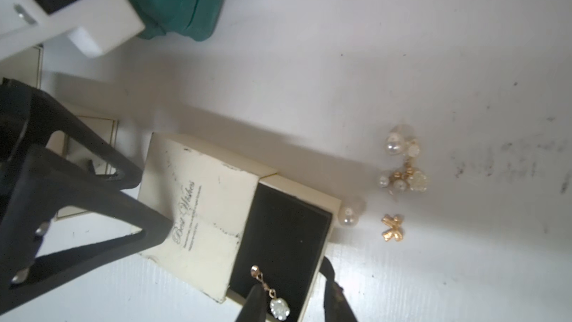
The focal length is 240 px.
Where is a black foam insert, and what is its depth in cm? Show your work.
Location: (286, 225)
Edges: (240, 244), (316, 268)
Span in the image = √((316 − 240)² + (268 − 244)²) = 80 px
Physical span ≈ 4.5 cm
Depth = focal length × physical span ÷ span in the image = 240 × 4.5 ÷ 80 = 13.5 cm
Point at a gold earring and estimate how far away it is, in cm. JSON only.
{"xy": [279, 307], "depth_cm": 13.4}
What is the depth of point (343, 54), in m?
0.153
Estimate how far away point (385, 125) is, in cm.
14.9
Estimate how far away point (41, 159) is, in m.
0.091
